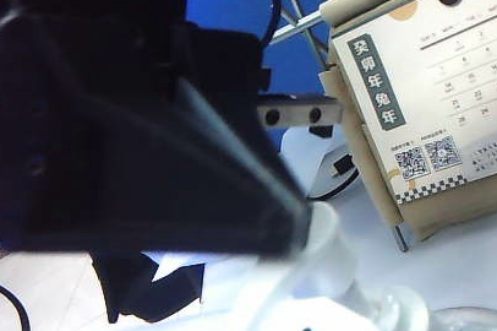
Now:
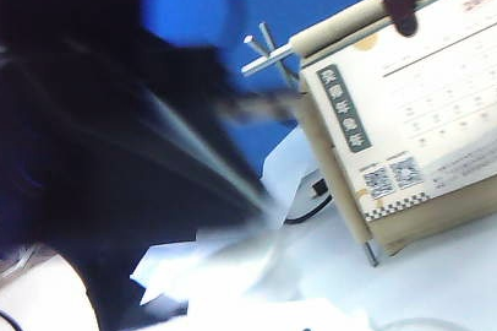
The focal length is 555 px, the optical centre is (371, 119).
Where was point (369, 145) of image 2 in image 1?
[402, 122]
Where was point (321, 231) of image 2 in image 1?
[344, 212]
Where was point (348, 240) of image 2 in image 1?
[375, 223]
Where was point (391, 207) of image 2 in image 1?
[424, 190]
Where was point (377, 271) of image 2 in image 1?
[407, 257]
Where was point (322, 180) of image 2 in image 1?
[345, 158]
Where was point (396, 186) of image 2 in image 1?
[430, 168]
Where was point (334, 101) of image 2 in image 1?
[366, 74]
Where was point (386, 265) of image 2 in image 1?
[416, 251]
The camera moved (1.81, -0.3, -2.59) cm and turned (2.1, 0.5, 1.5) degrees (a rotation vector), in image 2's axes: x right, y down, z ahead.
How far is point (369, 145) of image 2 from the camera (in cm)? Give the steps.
In image 1: (402, 122)
Lens distortion: small
Corrected for the turn = (402, 122) rotated by (-2.1, -0.5, -1.5) degrees = (398, 142)
Disparity in x = 398 − 369 = 29 px
Pixels from centre = 398 − 371 = 27 px
Depth = (focal length × move right − pixels from centre × move ahead) ÷ disparity = (555 × 1.81 − 27 × (-2.59)) ÷ 29 = (1004.55 − (-69.93)) ÷ 29 = 1074.48 ÷ 29 = 37.1 cm
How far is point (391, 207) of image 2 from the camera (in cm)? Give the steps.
In image 1: (424, 190)
Lens distortion: small
Corrected for the turn = (424, 190) rotated by (-2.1, -0.5, -1.5) degrees = (422, 209)
Disparity in x = 422 − 391 = 31 px
Pixels from centre = 422 − 371 = 51 px
Depth = (focal length × move right − pixels from centre × move ahead) ÷ disparity = (555 × 1.81 − 51 × (-2.59)) ÷ 31 = (1004.55 − (-132.09)) ÷ 31 = 1136.64 ÷ 31 = 36.7 cm
